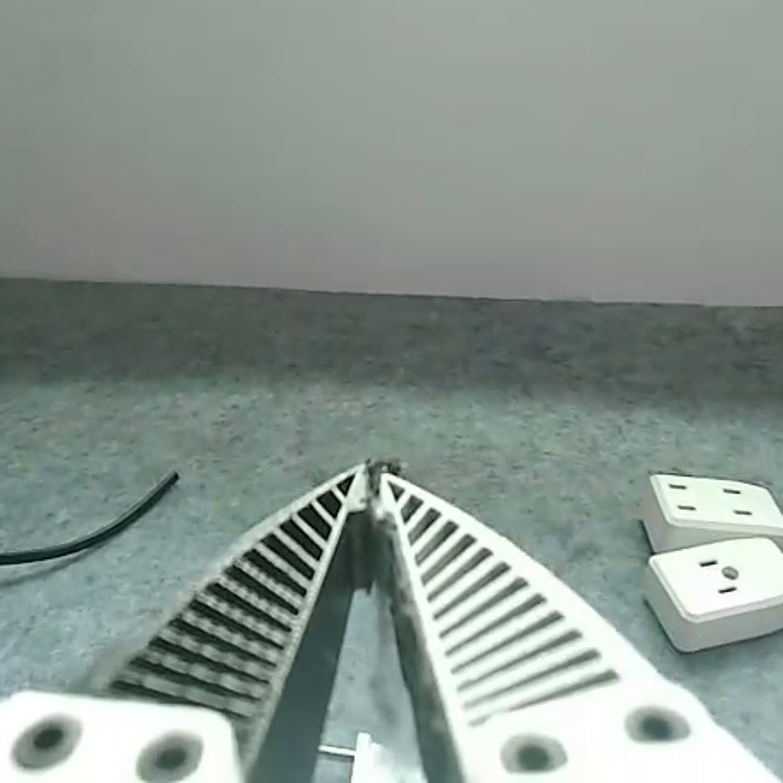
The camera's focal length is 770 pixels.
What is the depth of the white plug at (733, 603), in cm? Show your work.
Physical size: about 3.3 cm
Edges: (721, 543), (741, 639)
Size in the image = sqrt((741 - 721)^2 + (639 - 543)^2) = 98 px
Depth = focal length * physical size / size in the image = 770 * 3.3 / 98 = 25.9 cm
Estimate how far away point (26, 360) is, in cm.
43.9
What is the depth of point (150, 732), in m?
0.071
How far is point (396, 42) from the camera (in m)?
0.417
